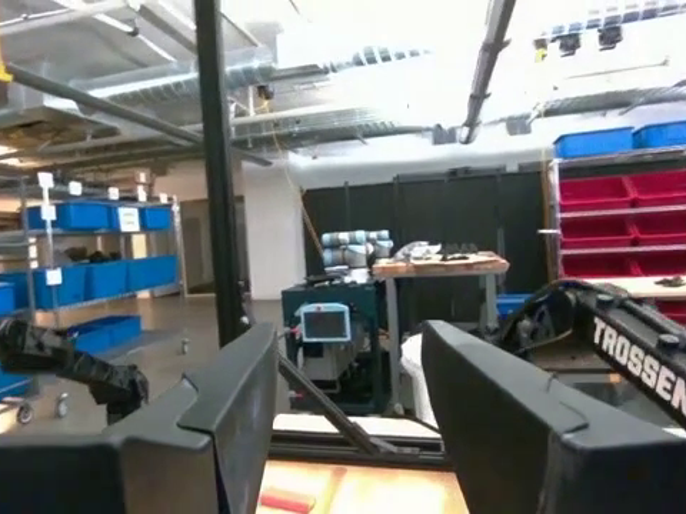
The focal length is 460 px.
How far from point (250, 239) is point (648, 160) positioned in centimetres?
394.8

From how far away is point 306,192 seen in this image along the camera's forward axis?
523.8cm

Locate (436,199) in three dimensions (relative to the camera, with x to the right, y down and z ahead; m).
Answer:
(0.910, -0.571, 4.632)

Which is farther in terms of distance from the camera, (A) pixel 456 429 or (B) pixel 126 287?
(B) pixel 126 287

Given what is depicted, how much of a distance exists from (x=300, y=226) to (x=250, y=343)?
5335mm

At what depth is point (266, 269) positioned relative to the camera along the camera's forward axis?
539.2 cm

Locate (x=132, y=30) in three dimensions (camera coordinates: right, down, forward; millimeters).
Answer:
(-1625, -1744, 3418)

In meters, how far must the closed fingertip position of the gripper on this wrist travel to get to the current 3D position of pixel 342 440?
0.712

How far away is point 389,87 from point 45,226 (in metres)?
3.167

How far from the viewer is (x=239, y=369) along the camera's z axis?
2.98 inches

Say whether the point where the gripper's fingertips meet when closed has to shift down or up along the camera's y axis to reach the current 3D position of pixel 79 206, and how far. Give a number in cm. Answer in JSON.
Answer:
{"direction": "up", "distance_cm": 39.9}

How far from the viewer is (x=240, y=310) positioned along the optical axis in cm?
74.3

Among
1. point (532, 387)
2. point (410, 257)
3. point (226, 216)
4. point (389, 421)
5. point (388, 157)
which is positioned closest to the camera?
point (532, 387)

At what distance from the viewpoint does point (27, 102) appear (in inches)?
150.62

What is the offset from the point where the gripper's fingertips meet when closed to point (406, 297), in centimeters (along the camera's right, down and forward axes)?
(39.8, 24.3, 289.6)

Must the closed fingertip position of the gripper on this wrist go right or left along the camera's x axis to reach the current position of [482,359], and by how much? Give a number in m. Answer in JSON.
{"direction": "right", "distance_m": 0.023}

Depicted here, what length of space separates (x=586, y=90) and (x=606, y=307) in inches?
193.13

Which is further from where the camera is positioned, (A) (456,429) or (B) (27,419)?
(B) (27,419)

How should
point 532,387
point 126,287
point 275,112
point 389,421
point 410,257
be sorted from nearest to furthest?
point 532,387 → point 389,421 → point 410,257 → point 126,287 → point 275,112

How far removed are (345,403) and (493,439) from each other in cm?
290.3

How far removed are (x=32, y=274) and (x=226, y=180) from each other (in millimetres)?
3052

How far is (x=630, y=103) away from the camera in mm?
4719

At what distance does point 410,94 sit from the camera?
4.526 m

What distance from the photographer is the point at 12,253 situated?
3.111m

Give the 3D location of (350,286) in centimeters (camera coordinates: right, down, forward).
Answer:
(3.8, 17.0, 268.5)

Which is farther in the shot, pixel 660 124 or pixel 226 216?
pixel 660 124

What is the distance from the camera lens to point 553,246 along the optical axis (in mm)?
4019
